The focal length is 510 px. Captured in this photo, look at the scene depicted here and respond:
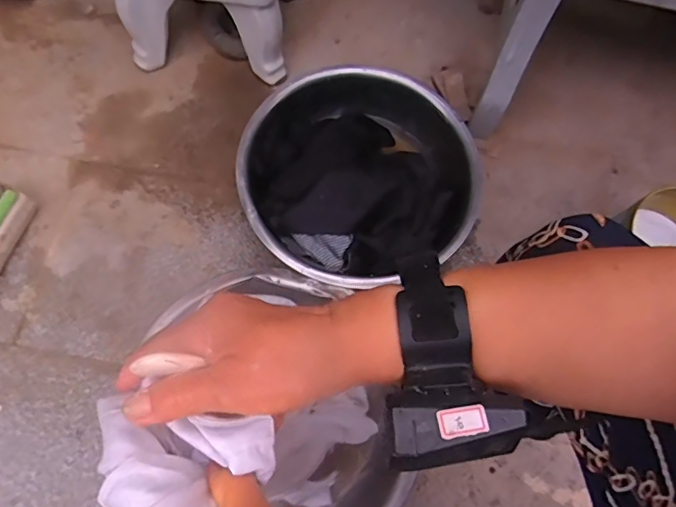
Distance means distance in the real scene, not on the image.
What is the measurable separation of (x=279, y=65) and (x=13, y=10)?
48.1cm

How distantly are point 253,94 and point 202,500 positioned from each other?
28.57 inches

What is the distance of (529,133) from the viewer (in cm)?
84.9

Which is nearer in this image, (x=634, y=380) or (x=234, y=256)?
(x=634, y=380)

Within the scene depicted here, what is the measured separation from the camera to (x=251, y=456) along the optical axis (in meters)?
0.277

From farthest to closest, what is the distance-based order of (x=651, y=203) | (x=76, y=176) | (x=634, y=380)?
(x=76, y=176)
(x=651, y=203)
(x=634, y=380)

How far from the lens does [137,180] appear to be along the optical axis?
2.648 ft

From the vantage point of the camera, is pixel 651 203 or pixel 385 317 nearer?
pixel 385 317

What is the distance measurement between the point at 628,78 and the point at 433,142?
45.4 centimetres

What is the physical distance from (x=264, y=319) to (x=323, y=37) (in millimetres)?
780

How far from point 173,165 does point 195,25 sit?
0.260m

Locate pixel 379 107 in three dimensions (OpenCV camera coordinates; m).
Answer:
(0.066, -0.235, 0.818)

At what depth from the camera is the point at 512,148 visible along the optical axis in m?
0.846

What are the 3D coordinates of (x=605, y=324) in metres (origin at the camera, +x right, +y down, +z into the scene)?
(0.126, 0.033, 0.238)

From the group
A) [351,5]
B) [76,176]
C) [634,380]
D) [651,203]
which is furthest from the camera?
[351,5]

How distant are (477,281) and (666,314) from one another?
0.086 m

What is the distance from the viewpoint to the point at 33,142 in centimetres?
82.1

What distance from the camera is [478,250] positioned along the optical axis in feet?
2.634

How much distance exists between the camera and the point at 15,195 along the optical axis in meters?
0.738

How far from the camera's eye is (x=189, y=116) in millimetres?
850

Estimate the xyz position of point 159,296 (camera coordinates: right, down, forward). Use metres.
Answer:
(-0.263, 0.063, 0.751)

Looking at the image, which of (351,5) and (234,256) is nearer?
(234,256)

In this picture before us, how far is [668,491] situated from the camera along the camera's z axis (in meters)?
0.293
